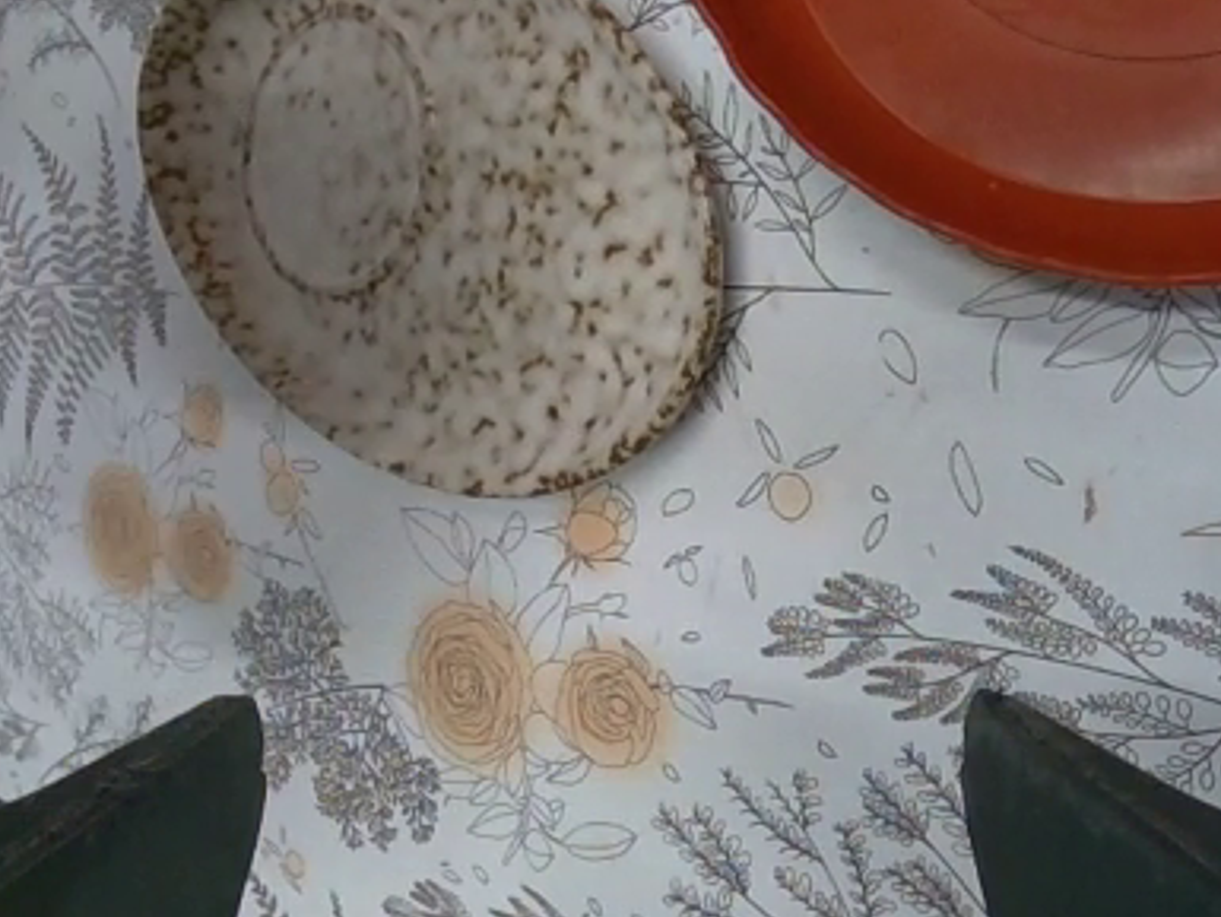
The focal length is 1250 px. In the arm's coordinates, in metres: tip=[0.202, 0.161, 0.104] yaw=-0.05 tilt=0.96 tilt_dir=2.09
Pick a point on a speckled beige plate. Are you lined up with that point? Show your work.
Speckled beige plate: pixel (426, 182)
Going straight down, the gripper lands at: (932, 625)
Error right in the image ≈ -0.117 m
Error up in the image ≈ 0.089 m
Image right, in the arm's axes = (cos(yaw), sin(yaw)) = (cos(-0.05), sin(-0.05)) = (0.999, -0.050)
Image up, in the arm's axes = (-sin(yaw), cos(yaw)) = (0.050, 0.999)
Move = error right · image right + error up · image up = -0.117 · (0.999, -0.050) + 0.089 · (0.050, 0.999) = (-0.112, 0.095) m
Goal = tip + move = (0.202, 0.161) + (-0.112, 0.095) = (0.090, 0.256) m
Length of the move = √((-0.112)² + 0.095²) = 0.147 m
Lined up (within 0.02 m)? 0.147 ≥ 0.02, so no
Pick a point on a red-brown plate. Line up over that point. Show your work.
Red-brown plate: pixel (1117, 33)
Going straight down, the gripper lands at: (932, 625)
Error right in the image ≈ 0.030 m
Error up in the image ≈ 0.096 m
Image right, in the arm's axes = (cos(yaw), sin(yaw)) = (cos(-0.05), sin(-0.05)) = (0.999, -0.050)
Image up, in the arm's axes = (-sin(yaw), cos(yaw)) = (0.050, 0.999)
Move = error right · image right + error up · image up = 0.030 · (0.999, -0.050) + 0.096 · (0.050, 0.999) = (0.035, 0.094) m
Goal = tip + move = (0.202, 0.161) + (0.035, 0.094) = (0.237, 0.255) m
Length of the move = √(0.035² + 0.094²) = 0.100 m
Already lined up (within 0.02 m)? 0.100 ≥ 0.02, so no
